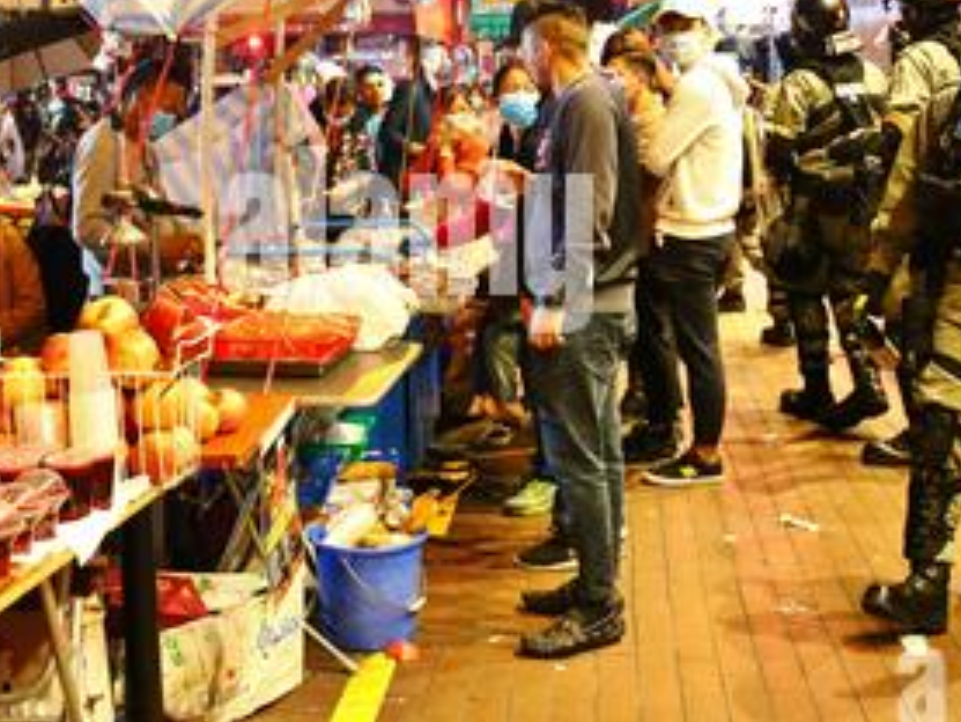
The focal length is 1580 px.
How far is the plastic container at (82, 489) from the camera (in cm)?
402.7
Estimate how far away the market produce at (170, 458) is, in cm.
444.1
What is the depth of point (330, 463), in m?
6.270
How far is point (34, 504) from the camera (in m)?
3.811
